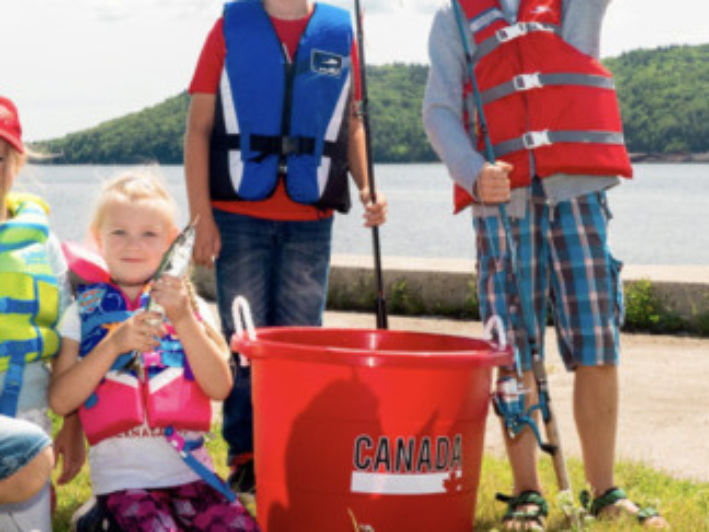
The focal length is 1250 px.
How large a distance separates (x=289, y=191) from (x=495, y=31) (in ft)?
2.93

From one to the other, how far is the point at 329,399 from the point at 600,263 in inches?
43.7

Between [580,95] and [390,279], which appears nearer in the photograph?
[580,95]

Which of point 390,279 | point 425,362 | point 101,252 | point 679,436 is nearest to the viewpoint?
point 425,362

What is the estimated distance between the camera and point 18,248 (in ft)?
12.3

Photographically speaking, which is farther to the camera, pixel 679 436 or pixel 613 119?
pixel 679 436

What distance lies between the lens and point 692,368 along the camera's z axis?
706 cm

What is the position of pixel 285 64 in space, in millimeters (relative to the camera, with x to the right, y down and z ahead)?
(-241, -704, 4372)

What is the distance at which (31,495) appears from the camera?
3.37 meters

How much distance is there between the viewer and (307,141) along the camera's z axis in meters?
4.38

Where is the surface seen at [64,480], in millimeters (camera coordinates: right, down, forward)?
(-928, 688, 3967)

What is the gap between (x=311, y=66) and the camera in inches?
172

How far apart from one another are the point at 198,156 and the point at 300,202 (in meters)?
0.40

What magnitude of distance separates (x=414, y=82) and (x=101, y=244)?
52.5m

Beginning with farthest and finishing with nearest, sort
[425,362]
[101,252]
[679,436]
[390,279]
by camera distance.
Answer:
[390,279], [679,436], [101,252], [425,362]

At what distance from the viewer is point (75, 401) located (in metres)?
3.66

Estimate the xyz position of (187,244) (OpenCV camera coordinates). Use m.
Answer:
(-0.46, -0.06, 3.45)

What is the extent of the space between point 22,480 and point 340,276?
604cm

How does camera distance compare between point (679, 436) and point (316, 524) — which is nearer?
point (316, 524)

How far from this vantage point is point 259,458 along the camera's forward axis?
3.61m

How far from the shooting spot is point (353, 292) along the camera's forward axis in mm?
9206

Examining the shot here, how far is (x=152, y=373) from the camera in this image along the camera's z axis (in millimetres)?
3720

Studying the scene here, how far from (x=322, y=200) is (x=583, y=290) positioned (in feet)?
3.21
